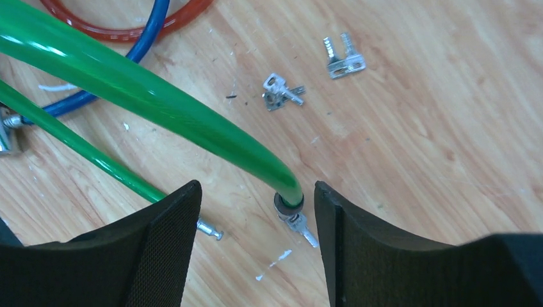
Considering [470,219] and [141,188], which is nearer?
[141,188]

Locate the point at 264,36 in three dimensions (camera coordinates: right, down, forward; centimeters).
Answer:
(-0.5, -11.1, 26.4)

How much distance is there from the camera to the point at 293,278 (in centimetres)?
26.1

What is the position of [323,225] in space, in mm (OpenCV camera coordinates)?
(24, 33, 123)

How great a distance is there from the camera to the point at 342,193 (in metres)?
0.266

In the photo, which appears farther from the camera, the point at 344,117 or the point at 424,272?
the point at 344,117

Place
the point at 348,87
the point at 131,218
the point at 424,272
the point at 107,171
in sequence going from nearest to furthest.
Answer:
the point at 424,272, the point at 131,218, the point at 107,171, the point at 348,87

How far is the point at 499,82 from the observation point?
0.913 feet

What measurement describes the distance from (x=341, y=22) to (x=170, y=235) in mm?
255

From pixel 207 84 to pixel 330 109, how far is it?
119mm

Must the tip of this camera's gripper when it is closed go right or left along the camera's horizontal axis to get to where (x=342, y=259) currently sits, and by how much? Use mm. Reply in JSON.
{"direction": "right", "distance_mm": 31}

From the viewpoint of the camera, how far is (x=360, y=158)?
26.7 cm

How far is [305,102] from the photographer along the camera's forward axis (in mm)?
265

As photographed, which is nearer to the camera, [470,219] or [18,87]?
[18,87]

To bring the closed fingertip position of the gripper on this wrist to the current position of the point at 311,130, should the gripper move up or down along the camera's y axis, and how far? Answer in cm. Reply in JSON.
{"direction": "up", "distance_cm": 4.0}

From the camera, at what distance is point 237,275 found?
0.257 meters

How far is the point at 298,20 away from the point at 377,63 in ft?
0.290

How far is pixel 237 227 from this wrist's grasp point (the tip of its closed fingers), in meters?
0.123

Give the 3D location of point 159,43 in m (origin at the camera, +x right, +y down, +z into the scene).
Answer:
(-0.103, -0.102, 0.257)

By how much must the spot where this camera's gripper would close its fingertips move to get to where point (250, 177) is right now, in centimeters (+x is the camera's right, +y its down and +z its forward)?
(-1.1, 0.5, 11.1)

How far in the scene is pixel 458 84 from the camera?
0.275 meters

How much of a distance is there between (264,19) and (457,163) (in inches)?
9.38

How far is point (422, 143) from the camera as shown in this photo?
27.2cm

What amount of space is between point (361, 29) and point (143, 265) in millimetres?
276

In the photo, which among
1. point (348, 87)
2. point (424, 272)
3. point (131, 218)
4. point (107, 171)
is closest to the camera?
point (424, 272)

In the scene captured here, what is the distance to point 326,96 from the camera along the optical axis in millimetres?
266
